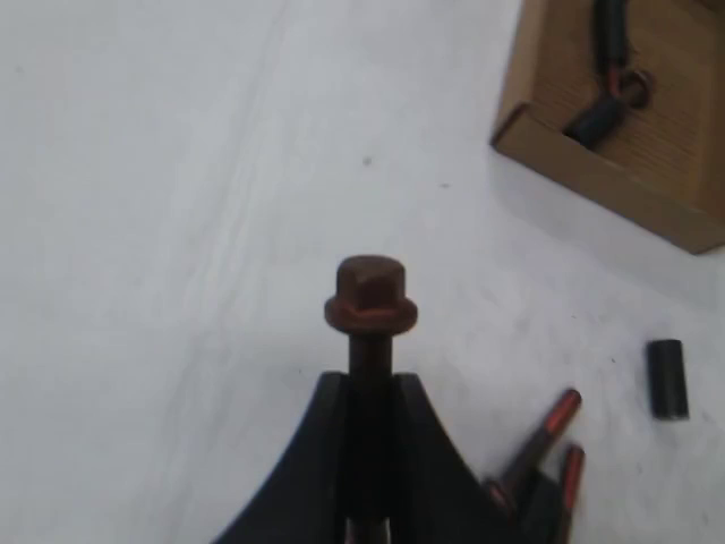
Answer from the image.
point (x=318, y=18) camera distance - 33.6 centimetres
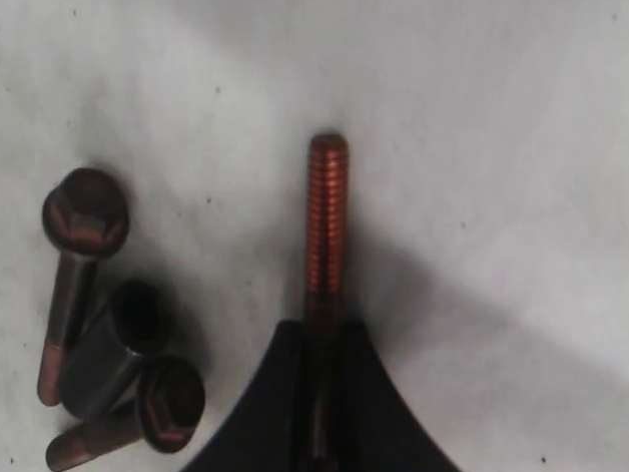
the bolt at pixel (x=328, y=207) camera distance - 10.5 centimetres
